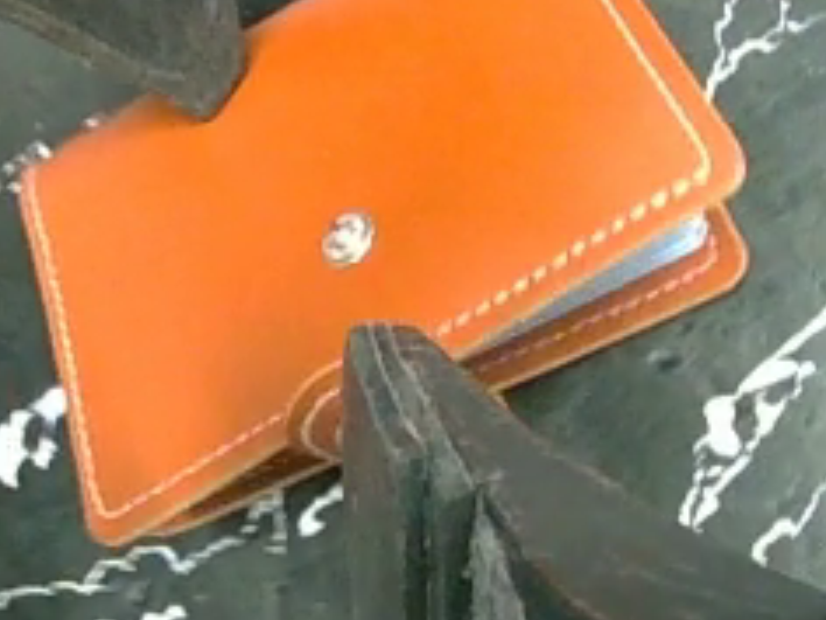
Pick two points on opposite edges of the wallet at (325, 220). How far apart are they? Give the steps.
True span ≈ 10.2 cm
Endpoints: (55, 347), (677, 57)
Span in the image = √((677 − 55)² + (347 − 57)²) = 686 px
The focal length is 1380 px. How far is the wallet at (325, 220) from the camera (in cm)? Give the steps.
Distance = focal length × true span ÷ span in the image = 1380 × 10.2 ÷ 686 = 20.5 cm
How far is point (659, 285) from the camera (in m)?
0.196
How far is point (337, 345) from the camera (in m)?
0.189
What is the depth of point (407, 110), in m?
0.201
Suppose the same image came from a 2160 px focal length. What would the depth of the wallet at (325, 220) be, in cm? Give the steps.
Distance = focal length × true span ÷ span in the image = 2160 × 10.2 ÷ 686 = 32.1 cm
